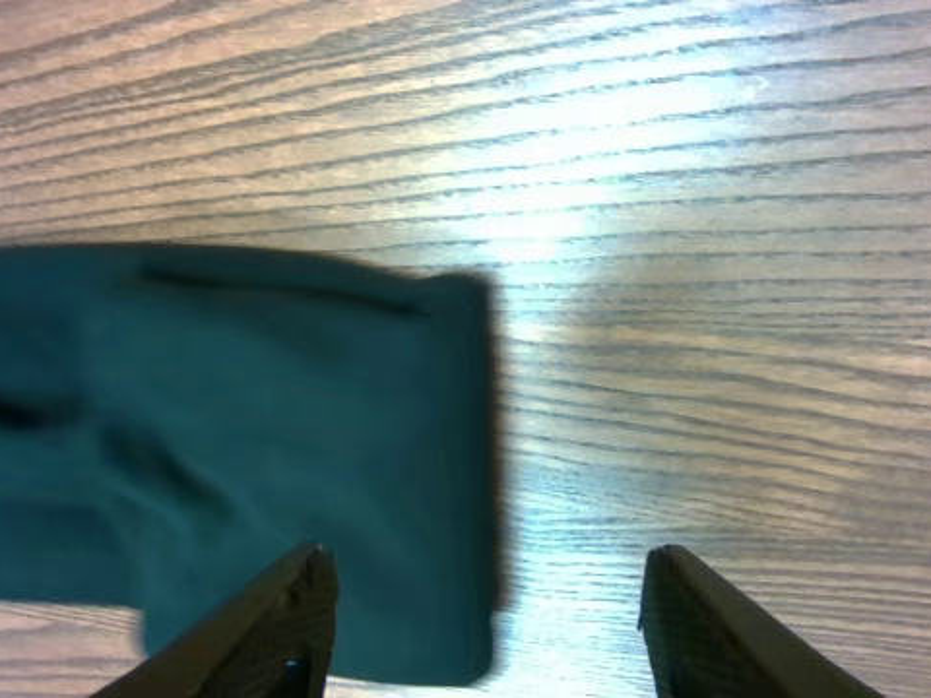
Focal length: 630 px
The TCP must translate sideways to align with the black fabric at x=163, y=410, by 0.139 meters left.
The remaining forward travel before the fingers are even with the black fabric at x=163, y=410 is 0.159 meters.
